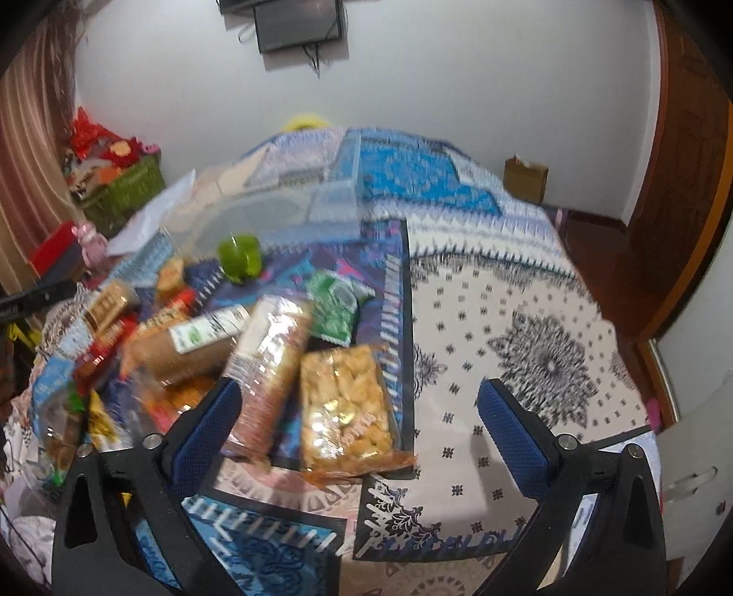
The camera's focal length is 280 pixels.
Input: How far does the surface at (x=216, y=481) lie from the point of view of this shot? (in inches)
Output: The surface at (x=216, y=481) sits about 5.2 inches away.
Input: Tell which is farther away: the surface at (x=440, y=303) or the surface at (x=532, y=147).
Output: The surface at (x=532, y=147), I'd say.
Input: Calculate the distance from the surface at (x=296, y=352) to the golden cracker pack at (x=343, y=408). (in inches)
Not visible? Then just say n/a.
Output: Close to 1.9 inches.
